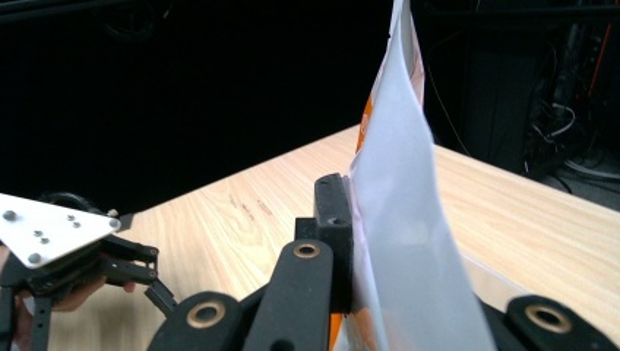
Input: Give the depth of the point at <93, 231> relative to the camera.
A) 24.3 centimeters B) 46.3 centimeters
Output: A) 24.3 centimeters
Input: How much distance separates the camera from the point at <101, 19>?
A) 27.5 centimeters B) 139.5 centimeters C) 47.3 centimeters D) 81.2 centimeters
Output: D) 81.2 centimeters
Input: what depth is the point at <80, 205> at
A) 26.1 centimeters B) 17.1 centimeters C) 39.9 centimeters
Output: A) 26.1 centimeters
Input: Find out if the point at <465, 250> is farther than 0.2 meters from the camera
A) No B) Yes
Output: B) Yes
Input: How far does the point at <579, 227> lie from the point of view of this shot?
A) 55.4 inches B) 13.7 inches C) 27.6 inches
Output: B) 13.7 inches
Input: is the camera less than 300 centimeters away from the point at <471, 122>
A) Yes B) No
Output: A) Yes
